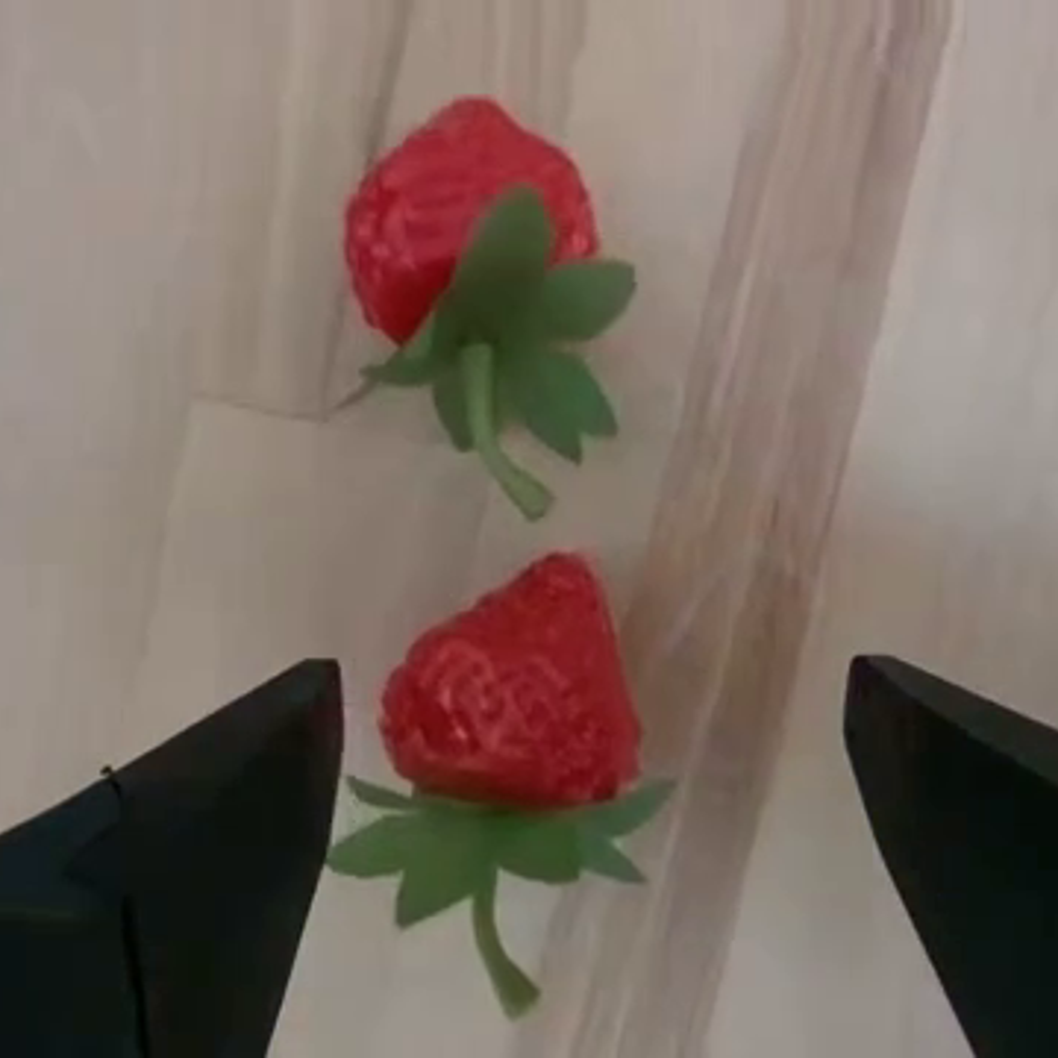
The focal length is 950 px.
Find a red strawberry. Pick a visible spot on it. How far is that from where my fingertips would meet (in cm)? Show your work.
Where the fingertips would meet: at (593, 696), depth ≈ 10.9 cm
Red strawberry: at (506, 721), depth ≈ 10.7 cm
Ahead = object depth - fingertip depth = 10.7 - 10.9 = -0.2 cm
Right of the fingertips ≈ -1.0 cm
Down from the fingertips ≈ 0.2 cm
Total distance = sqrt(ahead^2 + right^2 + down^2) = sqrt((-0.2)^2 + (-1.0)^2 + 0.2^2) = 1.0 cm
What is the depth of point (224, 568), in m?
0.14
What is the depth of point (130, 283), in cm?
14.2
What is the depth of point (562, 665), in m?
0.11
